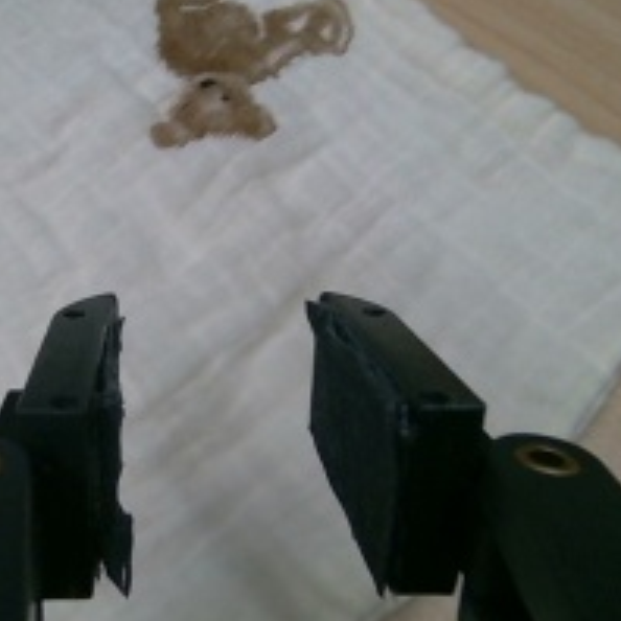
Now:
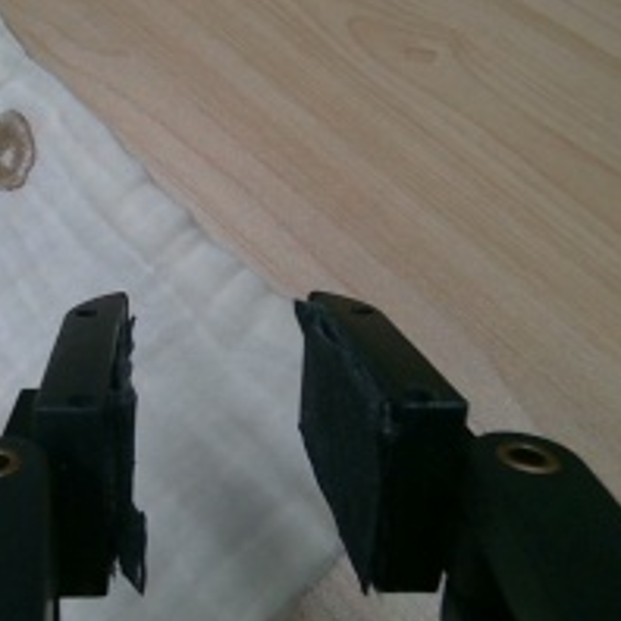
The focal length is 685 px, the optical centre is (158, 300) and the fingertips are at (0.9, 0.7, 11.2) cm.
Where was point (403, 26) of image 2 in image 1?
out of view
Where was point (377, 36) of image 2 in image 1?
out of view
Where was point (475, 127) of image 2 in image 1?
out of view
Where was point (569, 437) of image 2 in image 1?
out of view
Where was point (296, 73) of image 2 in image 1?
out of view
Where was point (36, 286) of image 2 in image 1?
[375, 123]
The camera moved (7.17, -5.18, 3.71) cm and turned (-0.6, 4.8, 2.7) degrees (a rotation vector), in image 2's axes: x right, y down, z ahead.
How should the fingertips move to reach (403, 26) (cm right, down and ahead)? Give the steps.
Match in image 1: out of view, so can't triangulate
Depth by eye: about 20.1 cm
Right of the camera = (x - centre x) * depth / focal length = (403 - 158) * 20.1 / 685 = 7.2 cm
Down from the camera = (y - centre y) * depth / focal length = (26 - 300) * 20.1 / 685 = -8.0 cm
Offset = (right, down, depth) - fingertips = (7.2, -8.0, 20.1) - (0.9, 0.7, 11.2) = (6.3, -8.7, 8.9) cm
Between the fingers? no
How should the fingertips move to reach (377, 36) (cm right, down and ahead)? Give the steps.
Match in image 1: out of view, so can't triangulate
Depth by eye: about 19.9 cm
Right of the camera = (x - centre x) * depth / focal length = (377 - 158) * 19.9 / 685 = 6.4 cm
Down from the camera = (y - centre y) * depth / focal length = (36 - 300) * 19.9 / 685 = -7.7 cm
Offset = (right, down, depth) - fingertips = (6.4, -7.7, 19.9) - (0.9, 0.7, 11.2) = (5.5, -8.4, 8.7) cm
Between the fingers? no
